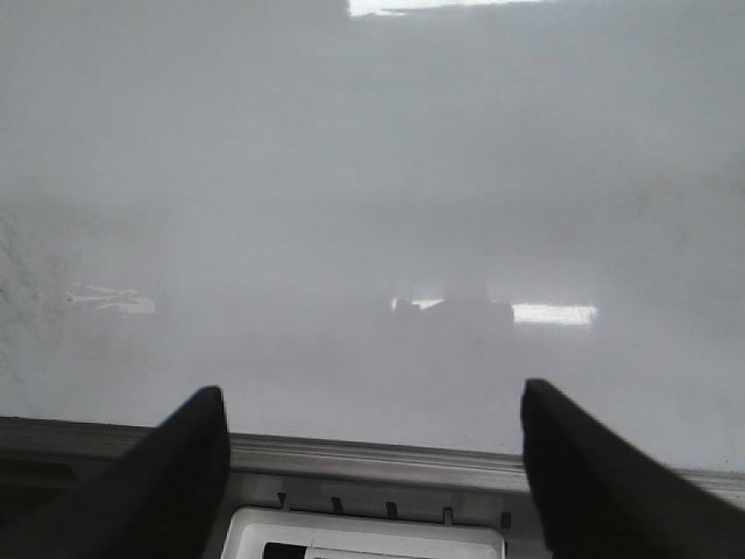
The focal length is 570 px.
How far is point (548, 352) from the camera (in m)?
0.282
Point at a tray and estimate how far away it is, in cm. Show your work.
Location: (362, 530)
Opposite edges: (227, 532), (498, 532)
Size in the image = 498 - 227 = 271 px
True size ≈ 19.5 cm
Depth = focal length × true size / size in the image = 570 × 19.5 / 271 = 41.0 cm
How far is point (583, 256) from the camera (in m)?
0.279
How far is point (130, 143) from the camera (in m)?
0.315
